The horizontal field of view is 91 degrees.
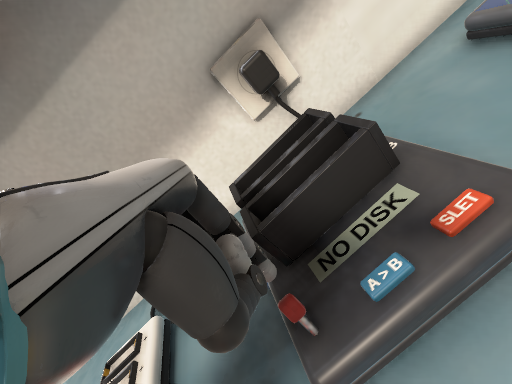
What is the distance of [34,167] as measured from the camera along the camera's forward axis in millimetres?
313

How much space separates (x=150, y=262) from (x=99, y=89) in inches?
11.76

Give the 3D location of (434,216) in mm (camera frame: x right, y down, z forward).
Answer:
(108, 15, 152)

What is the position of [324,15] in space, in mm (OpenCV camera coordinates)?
(86, -221, 314)

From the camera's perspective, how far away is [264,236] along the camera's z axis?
188mm

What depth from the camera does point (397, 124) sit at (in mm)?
278

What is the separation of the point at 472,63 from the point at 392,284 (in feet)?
0.87

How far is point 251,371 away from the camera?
208 mm

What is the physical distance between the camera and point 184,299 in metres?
0.08

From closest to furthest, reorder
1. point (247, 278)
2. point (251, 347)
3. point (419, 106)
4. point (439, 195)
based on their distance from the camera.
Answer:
point (247, 278) < point (439, 195) < point (251, 347) < point (419, 106)

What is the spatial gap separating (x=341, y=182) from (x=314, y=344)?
10.9 centimetres

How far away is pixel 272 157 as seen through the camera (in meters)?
0.27

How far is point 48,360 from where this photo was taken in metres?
0.05

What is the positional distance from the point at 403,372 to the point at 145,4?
0.39 meters

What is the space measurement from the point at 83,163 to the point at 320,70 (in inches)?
13.26

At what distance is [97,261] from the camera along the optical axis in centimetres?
5.7

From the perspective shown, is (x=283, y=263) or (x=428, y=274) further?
(x=283, y=263)

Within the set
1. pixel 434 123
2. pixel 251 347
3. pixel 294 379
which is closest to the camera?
pixel 294 379

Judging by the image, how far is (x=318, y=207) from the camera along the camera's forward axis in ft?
0.62

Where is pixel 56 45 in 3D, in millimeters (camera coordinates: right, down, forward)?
(-214, -157, 268)

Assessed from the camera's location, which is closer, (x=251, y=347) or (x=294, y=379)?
(x=294, y=379)

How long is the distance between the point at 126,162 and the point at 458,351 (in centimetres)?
36.8

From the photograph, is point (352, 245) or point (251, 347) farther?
point (251, 347)
